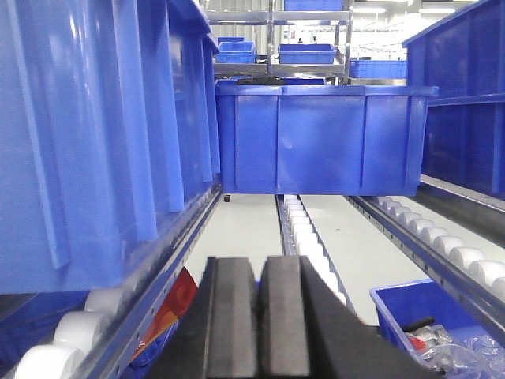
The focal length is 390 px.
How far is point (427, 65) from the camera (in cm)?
79.1
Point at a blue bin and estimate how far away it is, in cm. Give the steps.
Pixel: (328, 140)
Edge pixels: (220, 138), (422, 141)
Span in pixels = sqrt((422 - 220)**2 + (141 - 138)**2) = 202 px
True span ~ 31.0 cm
Distance from the camera = focal length * true span / span in pixels = 390 * 31.0 / 202 = 59.9 cm
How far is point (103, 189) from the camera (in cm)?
20.6
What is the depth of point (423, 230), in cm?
43.4
